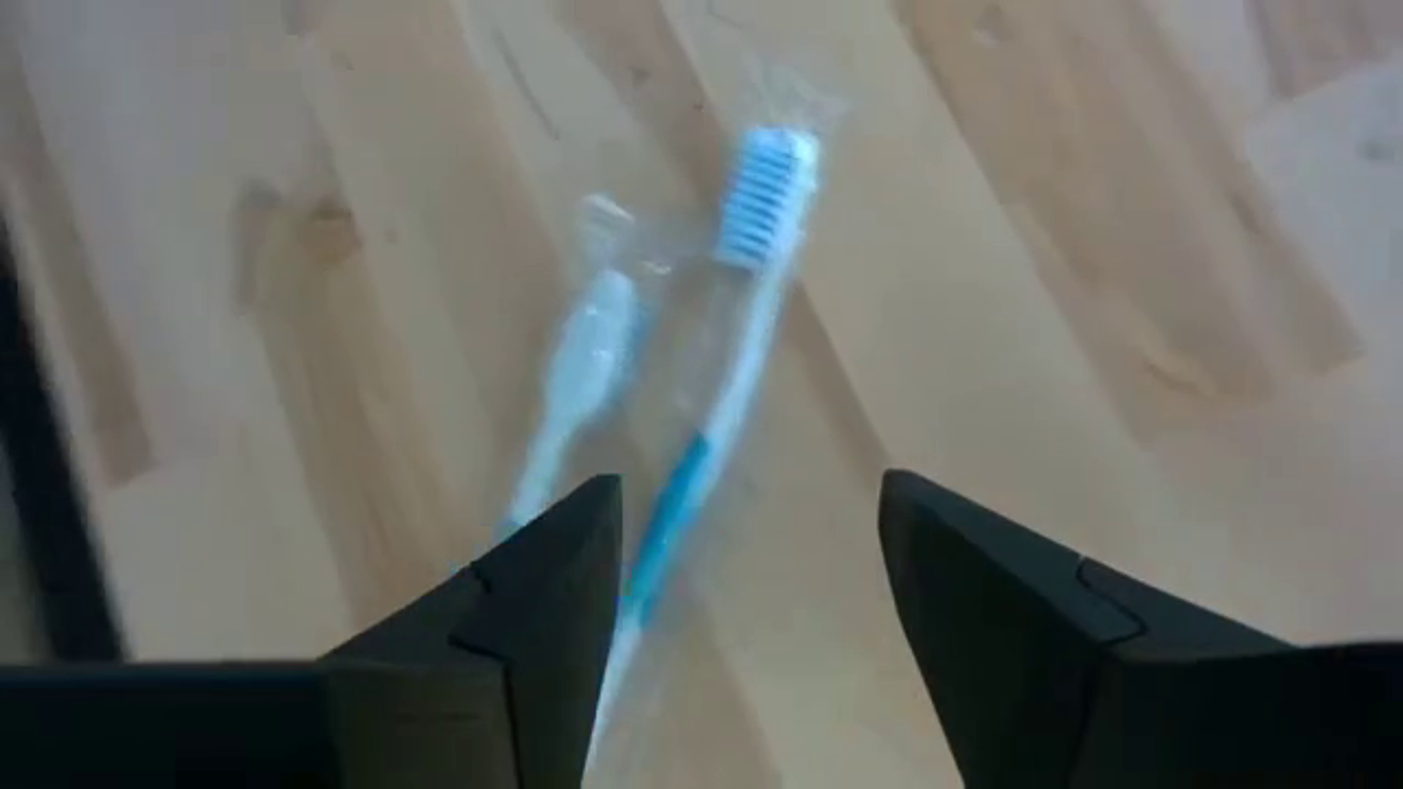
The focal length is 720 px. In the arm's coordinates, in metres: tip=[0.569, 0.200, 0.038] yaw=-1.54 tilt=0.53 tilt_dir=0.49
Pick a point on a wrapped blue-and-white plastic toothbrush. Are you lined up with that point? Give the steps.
Wrapped blue-and-white plastic toothbrush: at (746, 362)
Going straight down, the gripper lands at: (791, 500)
Gap right in the picture ≈ -0.008 m
Gap up in the picture ≈ 0.027 m
Picture right, in the arm's axes = (cos(yaw), sin(yaw)) = (cos(-1.54), sin(-1.54)) = (0.031, -1.000)
Picture up, in the arm's axes = (-sin(yaw), cos(yaw)) = (1.000, 0.031)
Move = gap right · picture right + gap up · picture up = -0.008 · (0.031, -1.000) + 0.027 · (1.000, 0.031) = (0.027, 0.009) m
Goal = tip + move = (0.569, 0.200) + (0.027, 0.009) = (0.596, 0.209) m
Length of the move = √(0.027² + 0.009²) = 0.028 m
Lined up (within 0.02 m)? 0.028 ≥ 0.02, so no
